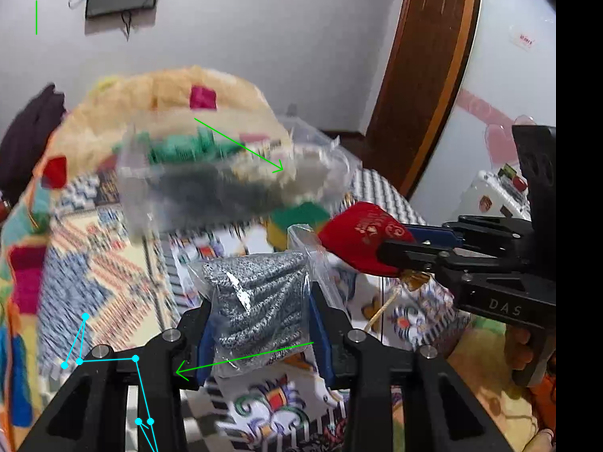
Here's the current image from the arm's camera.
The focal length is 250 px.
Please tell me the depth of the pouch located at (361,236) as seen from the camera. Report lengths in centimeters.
15.9 cm

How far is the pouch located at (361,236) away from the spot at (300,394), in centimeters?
11.7 cm

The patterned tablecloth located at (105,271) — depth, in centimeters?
17.3 cm

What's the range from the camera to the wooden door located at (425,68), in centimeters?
141.3 cm

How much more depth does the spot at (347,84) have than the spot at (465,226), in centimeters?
167.9 cm

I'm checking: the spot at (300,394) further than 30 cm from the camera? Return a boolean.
false

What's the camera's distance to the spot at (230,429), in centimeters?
11.2 cm

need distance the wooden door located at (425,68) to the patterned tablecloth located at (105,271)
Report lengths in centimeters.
225.5 cm

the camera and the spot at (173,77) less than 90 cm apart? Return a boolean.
true

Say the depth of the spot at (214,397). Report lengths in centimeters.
12.7 cm

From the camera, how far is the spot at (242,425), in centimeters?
11.6 cm

